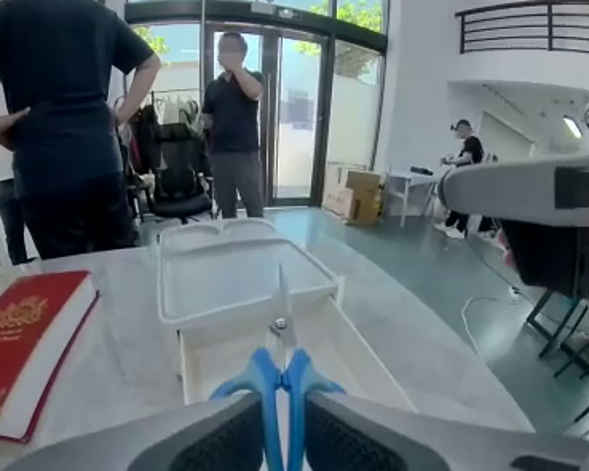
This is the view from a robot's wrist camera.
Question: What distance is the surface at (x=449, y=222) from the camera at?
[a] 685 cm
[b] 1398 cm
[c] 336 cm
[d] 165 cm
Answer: [c] 336 cm

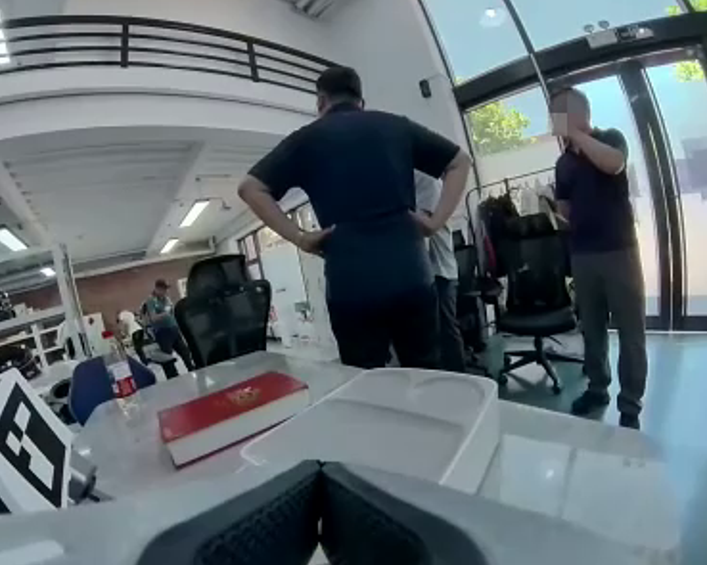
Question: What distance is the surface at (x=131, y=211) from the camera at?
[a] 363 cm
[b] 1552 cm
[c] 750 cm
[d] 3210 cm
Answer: [a] 363 cm

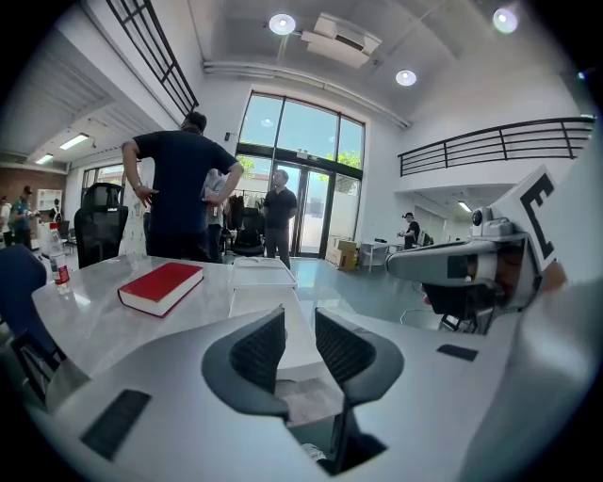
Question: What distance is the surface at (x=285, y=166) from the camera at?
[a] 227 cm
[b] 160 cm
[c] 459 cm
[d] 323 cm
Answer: [d] 323 cm

